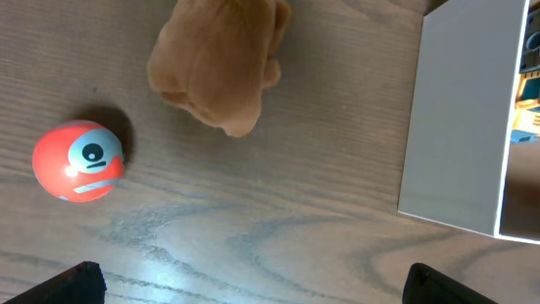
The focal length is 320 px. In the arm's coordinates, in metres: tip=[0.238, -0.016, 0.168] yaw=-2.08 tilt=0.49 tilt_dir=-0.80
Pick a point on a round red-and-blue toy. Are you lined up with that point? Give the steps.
Round red-and-blue toy: pixel (77, 161)
Where the gripper would land: (218, 207)
Gap right in the picture ≈ -0.094 m
Gap up in the picture ≈ 0.038 m
Picture right, in the arm's axes = (cos(yaw), sin(yaw)) = (cos(-2.08), sin(-2.08)) = (-0.487, -0.873)
Picture up, in the arm's axes = (-sin(yaw), cos(yaw)) = (0.873, -0.487)
Move = gap right * picture right + gap up * picture up = -0.094 * (-0.487, -0.873) + 0.038 * (0.873, -0.487) = (0.079, 0.064) m
New position = tip + move = (0.238, -0.016) + (0.079, 0.064) = (0.317, 0.048) m
Distance to move = sqrt(0.079^2 + 0.064^2) = 0.102 m
Lined up (within 0.02 m)? 0.102 >= 0.02, so no
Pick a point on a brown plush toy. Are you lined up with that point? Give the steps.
Brown plush toy: pixel (213, 67)
Where the gripper would land: (218, 207)
Gap right in the picture ≈ -0.007 m
Gap up in the picture ≈ 0.097 m
Picture right, in the arm's axes = (cos(yaw), sin(yaw)) = (cos(-2.08), sin(-2.08)) = (-0.487, -0.873)
Picture up, in the arm's axes = (-sin(yaw), cos(yaw)) = (0.873, -0.487)
Move = gap right * picture right + gap up * picture up = -0.007 * (-0.487, -0.873) + 0.097 * (0.873, -0.487) = (0.088, -0.041) m
New position = tip + move = (0.238, -0.016) + (0.088, -0.041) = (0.326, -0.057) m
Distance to move = sqrt(0.088^2 + (-0.041)^2) = 0.097 m
Lined up (within 0.02 m)? 0.097 >= 0.02, so no
